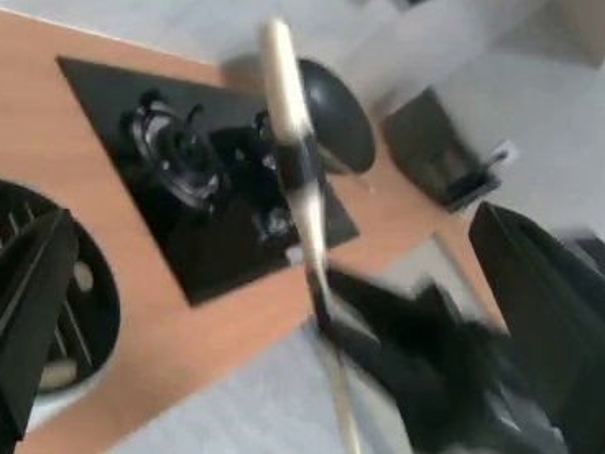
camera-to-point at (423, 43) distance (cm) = 167
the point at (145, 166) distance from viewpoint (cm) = 75
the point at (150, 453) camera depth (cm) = 138
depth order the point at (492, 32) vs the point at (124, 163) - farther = point at (492, 32)
